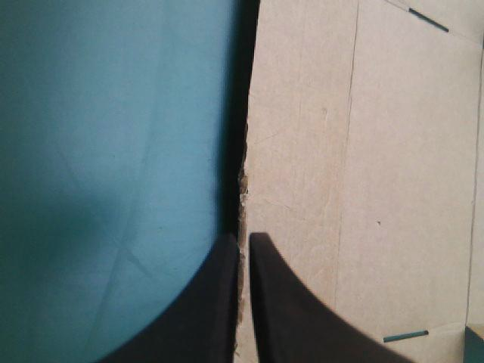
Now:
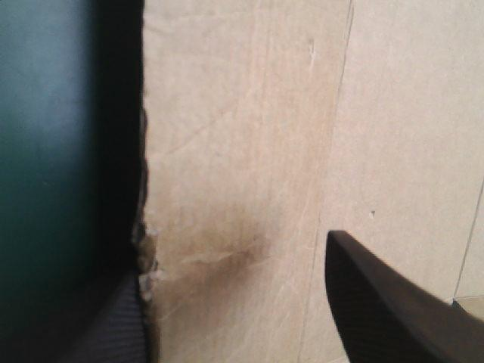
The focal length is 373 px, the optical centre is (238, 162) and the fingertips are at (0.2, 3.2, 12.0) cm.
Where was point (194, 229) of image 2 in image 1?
[264, 182]
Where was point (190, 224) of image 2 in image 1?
[262, 179]
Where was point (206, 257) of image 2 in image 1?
[269, 200]
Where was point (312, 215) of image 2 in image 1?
[334, 209]
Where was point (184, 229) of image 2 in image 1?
[259, 180]
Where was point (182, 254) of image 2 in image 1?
[258, 192]
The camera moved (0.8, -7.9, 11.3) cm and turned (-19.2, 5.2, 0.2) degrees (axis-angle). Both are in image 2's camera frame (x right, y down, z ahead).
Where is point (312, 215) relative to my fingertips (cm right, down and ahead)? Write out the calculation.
Same point in image 1: (334, 209)
Lens distortion: small
With the camera's turn undone = (334, 209) rotated by (19.2, -5.2, -0.2) degrees = (299, 83)
Parallax in y = 83 - 215 = -132 px
Pixels from centre = 83 - 162 = -79 px
Depth = (focal length * move down - pixels from centre * move ahead) / parallax = (373 * (-7.9) - (-79) * 11.3) / (-132) = (-2946.7 - (-892.7)) / (-132) = -2054 / (-132) = 15.6 cm
Right of the camera = (x - centre x) * depth / focal length = (312 - 238) * 15.6 / 373 = 3.1 cm
Down from the camera = (y - centre y) * depth / focal length = (215 - 162) * 15.6 / 373 = 2.2 cm
Offset = (right, down, depth) - fingertips = (3.1, 2.2, 15.6) - (0.2, 3.2, 12.0) = (2.9, -1.0, 3.6) cm
Would closing now pinch that exact spot? no
